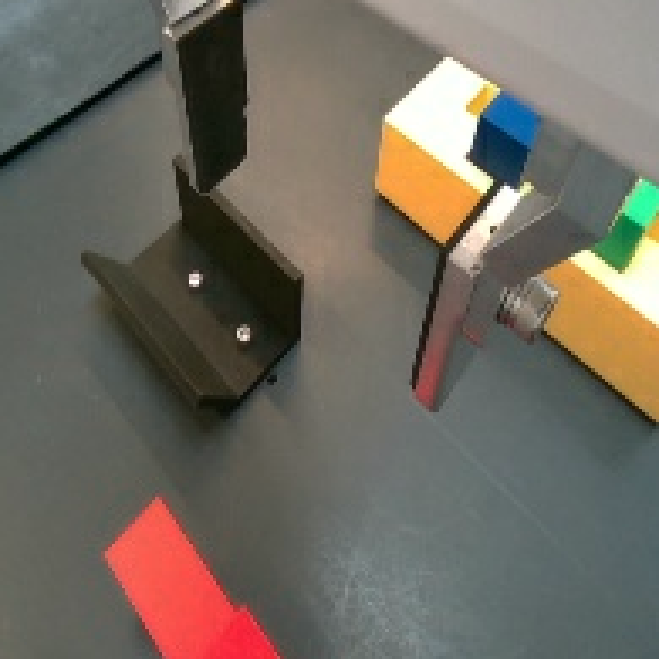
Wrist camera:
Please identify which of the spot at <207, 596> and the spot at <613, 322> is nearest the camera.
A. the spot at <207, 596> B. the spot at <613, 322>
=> A
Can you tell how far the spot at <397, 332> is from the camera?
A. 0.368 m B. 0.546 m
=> A
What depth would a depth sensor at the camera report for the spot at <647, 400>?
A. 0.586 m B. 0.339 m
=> B
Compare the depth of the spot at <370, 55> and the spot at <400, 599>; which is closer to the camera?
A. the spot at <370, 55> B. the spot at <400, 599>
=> B
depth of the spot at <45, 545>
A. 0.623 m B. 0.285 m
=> B
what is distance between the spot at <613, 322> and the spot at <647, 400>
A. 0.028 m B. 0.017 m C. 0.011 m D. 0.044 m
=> D
